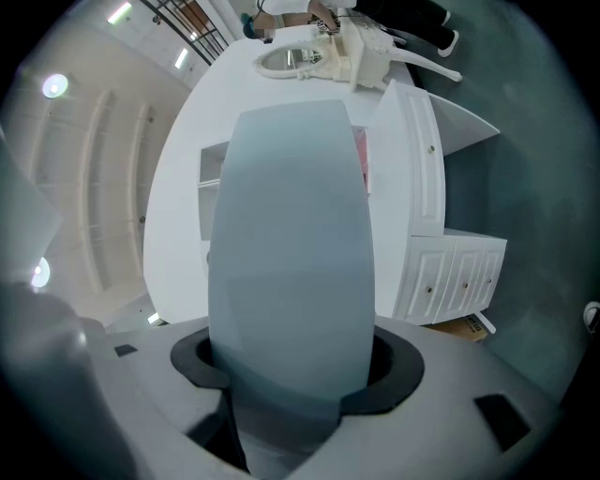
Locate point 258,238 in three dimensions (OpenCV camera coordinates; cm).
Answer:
(-2.1, -0.1, 7.1)

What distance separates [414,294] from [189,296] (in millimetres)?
1947

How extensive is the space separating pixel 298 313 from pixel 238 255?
4.2 centimetres

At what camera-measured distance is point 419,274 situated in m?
0.44

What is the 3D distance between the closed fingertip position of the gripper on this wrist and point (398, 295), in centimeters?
55.9

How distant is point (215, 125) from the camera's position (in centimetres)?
98.1

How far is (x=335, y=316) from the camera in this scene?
62 millimetres

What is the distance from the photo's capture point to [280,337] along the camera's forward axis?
6.2cm

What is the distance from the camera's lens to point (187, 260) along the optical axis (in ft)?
4.03

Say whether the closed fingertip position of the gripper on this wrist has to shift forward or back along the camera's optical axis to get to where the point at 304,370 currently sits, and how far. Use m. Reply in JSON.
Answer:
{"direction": "back", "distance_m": 0.048}

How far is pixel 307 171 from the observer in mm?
76

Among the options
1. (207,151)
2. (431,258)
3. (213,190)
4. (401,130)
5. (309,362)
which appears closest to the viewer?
(309,362)

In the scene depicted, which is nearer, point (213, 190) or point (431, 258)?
point (431, 258)

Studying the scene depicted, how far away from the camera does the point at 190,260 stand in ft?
4.00

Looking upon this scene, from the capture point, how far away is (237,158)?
0.08 metres

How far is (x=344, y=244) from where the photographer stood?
67mm

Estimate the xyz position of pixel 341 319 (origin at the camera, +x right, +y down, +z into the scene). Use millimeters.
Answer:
(20, 38, 62)

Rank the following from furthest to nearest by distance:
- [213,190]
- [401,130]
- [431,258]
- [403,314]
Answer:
1. [213,190]
2. [401,130]
3. [403,314]
4. [431,258]

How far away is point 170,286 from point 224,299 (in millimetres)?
1916

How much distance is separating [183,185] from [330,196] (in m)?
1.65

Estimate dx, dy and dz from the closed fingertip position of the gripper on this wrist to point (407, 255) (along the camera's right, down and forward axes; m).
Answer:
(0.393, -0.002, 0.329)

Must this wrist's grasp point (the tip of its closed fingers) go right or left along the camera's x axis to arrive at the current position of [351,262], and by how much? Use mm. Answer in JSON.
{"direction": "right", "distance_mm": 32}

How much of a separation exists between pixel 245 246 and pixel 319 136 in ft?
0.27

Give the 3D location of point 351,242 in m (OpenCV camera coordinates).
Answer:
(0.025, 0.000, 0.067)

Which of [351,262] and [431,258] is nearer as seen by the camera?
[351,262]

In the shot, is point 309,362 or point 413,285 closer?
point 309,362

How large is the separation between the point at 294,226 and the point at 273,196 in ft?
0.07
